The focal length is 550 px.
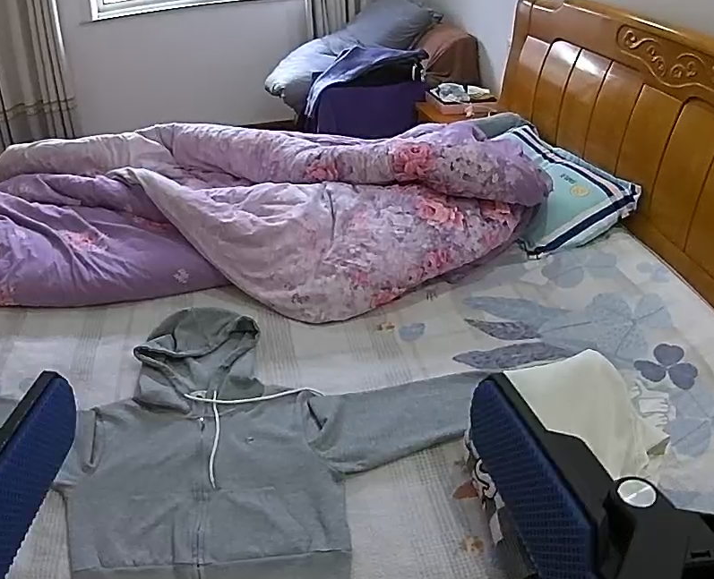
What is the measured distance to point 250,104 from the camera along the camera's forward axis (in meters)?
3.361

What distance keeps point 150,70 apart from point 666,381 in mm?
3207

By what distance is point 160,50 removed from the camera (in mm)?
3030

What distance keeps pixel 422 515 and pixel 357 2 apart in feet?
10.440

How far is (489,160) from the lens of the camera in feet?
4.532

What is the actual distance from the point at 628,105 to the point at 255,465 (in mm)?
1490

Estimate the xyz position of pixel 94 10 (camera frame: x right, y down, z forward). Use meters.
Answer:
(-1.568, -1.712, 2.774)

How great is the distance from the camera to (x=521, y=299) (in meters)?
1.336

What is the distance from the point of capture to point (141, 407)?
3.342 feet

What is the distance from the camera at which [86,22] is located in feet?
9.153

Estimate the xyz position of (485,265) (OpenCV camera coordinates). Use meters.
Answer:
(0.345, -0.061, 1.454)

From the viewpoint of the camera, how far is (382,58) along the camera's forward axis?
2577 millimetres

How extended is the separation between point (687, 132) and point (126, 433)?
157.7 centimetres

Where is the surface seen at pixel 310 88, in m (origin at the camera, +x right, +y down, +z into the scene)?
(-0.227, -1.053, 2.744)

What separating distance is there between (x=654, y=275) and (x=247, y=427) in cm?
112.8

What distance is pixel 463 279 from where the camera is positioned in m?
1.400

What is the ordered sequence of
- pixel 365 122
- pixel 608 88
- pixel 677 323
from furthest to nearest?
pixel 365 122
pixel 608 88
pixel 677 323

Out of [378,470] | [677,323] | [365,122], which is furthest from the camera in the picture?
[365,122]

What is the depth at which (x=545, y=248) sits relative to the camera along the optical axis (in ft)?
4.862

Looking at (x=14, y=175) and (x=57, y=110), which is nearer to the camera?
(x=14, y=175)

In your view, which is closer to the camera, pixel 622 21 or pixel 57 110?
pixel 622 21

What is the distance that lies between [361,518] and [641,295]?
3.048ft
